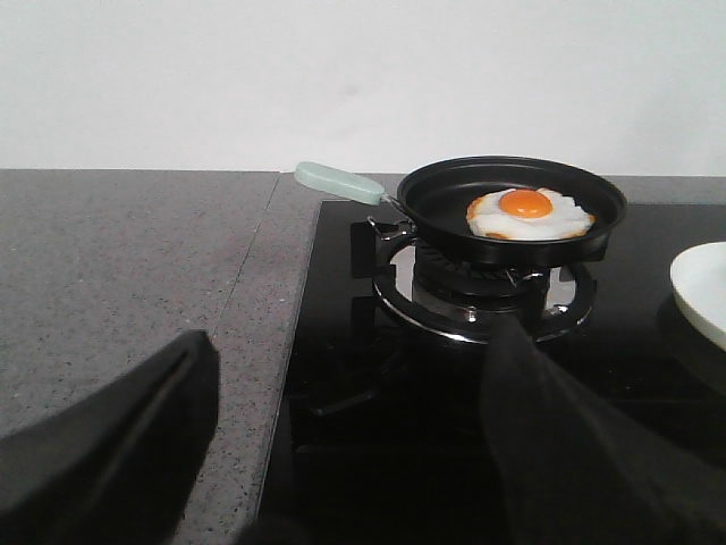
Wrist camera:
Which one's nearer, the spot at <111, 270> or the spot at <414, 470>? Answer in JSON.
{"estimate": "spot at <414, 470>"}
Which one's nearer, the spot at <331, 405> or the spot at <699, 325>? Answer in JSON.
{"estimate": "spot at <331, 405>"}
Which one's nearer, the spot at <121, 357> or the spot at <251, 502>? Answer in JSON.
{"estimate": "spot at <251, 502>"}
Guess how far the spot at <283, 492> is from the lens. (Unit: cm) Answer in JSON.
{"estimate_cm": 29.3}
